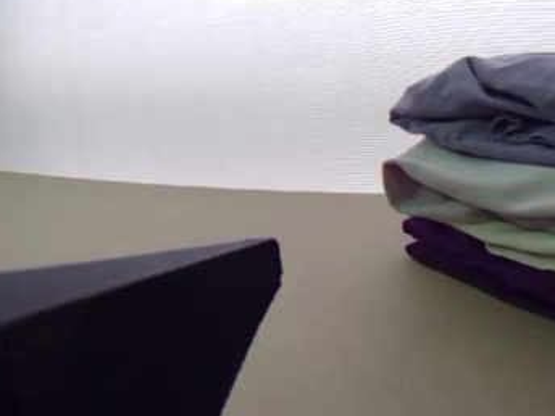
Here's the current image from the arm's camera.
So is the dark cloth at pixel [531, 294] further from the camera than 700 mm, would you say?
nope
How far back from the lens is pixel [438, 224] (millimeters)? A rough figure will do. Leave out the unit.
394
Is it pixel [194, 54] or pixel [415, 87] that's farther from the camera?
pixel [194, 54]
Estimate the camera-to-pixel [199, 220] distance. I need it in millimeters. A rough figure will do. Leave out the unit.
577
